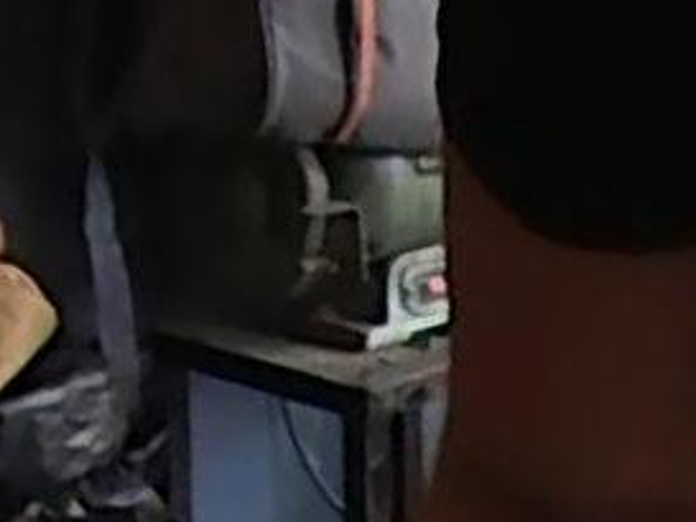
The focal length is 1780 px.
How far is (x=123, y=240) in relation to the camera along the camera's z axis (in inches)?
51.41

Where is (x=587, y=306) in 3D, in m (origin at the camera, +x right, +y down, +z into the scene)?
(0.052, 0.010, 0.392)

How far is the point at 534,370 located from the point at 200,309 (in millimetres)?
938

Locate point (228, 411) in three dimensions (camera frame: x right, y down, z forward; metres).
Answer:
(-0.102, 0.127, 1.504)

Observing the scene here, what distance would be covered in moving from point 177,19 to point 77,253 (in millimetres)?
189

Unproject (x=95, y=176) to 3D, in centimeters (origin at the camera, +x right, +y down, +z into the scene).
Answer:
(-18.7, -6.2, 131.2)

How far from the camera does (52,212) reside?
4.292 ft

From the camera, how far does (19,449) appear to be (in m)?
1.20

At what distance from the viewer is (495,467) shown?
0.41 metres

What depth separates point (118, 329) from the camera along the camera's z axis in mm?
1307

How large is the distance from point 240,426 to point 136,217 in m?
0.28

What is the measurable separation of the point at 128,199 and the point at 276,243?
0.12 metres

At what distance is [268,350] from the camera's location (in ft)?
4.38

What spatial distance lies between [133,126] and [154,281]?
0.12 meters

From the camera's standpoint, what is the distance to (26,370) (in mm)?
1265

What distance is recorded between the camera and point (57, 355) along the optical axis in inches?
50.86

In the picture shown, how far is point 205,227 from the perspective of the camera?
1330 mm
